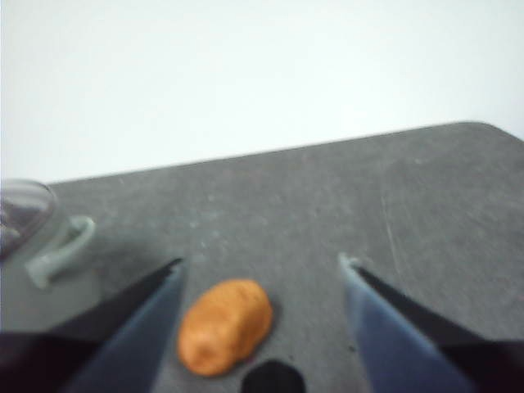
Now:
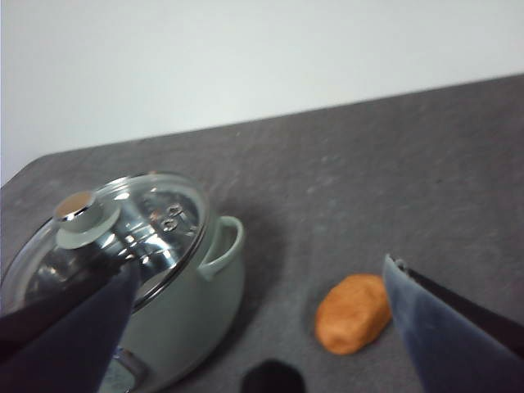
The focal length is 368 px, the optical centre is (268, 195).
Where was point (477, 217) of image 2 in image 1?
[352, 235]
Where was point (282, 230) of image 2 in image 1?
[156, 262]
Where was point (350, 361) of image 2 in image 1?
[220, 385]
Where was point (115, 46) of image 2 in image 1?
out of view
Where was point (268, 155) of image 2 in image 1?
[152, 197]
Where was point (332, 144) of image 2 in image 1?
[219, 186]
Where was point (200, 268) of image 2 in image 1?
[28, 265]
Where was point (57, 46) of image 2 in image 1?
out of view
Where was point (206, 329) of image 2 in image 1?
hidden
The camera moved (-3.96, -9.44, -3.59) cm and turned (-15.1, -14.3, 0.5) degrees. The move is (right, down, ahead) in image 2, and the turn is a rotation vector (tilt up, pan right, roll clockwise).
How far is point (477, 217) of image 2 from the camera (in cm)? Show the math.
Match in image 1: (352, 235)
Lens distortion: small
Without the rotation = (352, 235) rotated by (15.1, 14.3, -0.5) degrees = (458, 135)
Shift in y = 135 − 217 = -82 px
Pixels from centre = 135 − 195 = -60 px
Depth = (focal length × move down − pixels from centre × move ahead) ÷ shift = (368 × (-9.44) − (-60) × (-3.59)) ÷ (-82) = (-3473.92 − 215.4) ÷ (-82) = -3689.32 ÷ (-82) = 45.0 cm
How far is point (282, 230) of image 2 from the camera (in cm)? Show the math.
Match in image 1: (156, 262)
Lens distortion: small
Without the rotation = (156, 262) rotated by (15.1, 14.3, -0.5) degrees = (253, 164)
Shift in y = 164 − 230 = -66 px
Pixels from centre = 164 − 195 = -31 px
Depth = (focal length × move down − pixels from centre × move ahead) ÷ shift = (368 × (-9.44) − (-31) × (-3.59)) ÷ (-66) = (-3473.92 − 111.29) ÷ (-66) = -3585.21 ÷ (-66) = 54.3 cm
